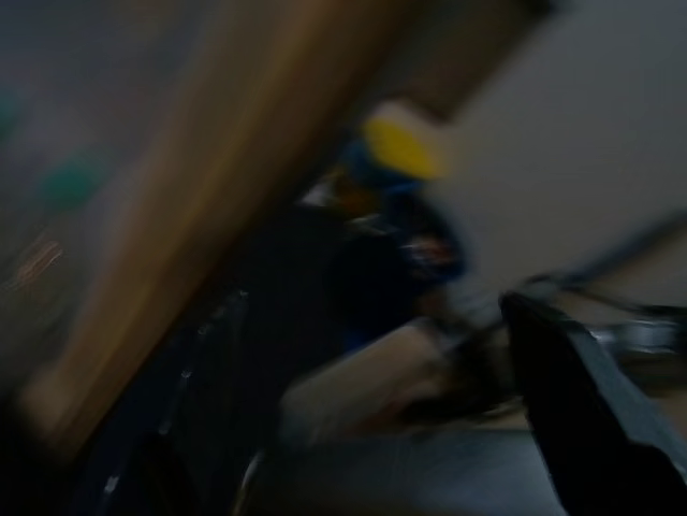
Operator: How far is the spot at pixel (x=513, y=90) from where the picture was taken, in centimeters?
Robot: 89.1 centimeters
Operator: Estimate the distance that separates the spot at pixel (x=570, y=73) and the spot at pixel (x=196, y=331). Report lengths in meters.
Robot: 0.986 meters
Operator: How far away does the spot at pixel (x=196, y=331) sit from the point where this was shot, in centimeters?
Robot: 8.6 centimeters
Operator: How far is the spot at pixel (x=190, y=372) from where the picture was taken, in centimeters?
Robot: 7.5 centimeters
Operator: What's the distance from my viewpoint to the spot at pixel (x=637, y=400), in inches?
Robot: 2.8 inches
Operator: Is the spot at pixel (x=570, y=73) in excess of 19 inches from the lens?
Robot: yes
